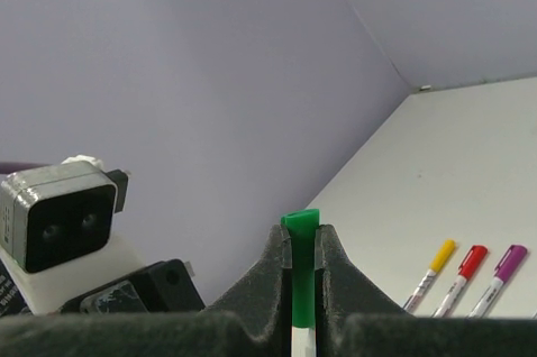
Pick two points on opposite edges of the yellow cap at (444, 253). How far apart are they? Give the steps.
Actual size ≈ 4.0 cm
Edge pixels: (434, 269), (453, 240)
Size in pixels = √((453 − 434)² + (269 − 240)²) = 35 px
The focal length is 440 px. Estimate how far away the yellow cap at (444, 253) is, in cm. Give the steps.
Depth = focal length × actual size / size in pixels = 440 × 4.0 / 35 = 50.3 cm
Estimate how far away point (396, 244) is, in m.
0.567
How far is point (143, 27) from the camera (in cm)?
71.1
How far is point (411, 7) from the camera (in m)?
0.770
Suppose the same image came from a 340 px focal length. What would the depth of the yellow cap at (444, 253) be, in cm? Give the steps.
Depth = focal length × actual size / size in pixels = 340 × 4.0 / 35 = 38.9 cm
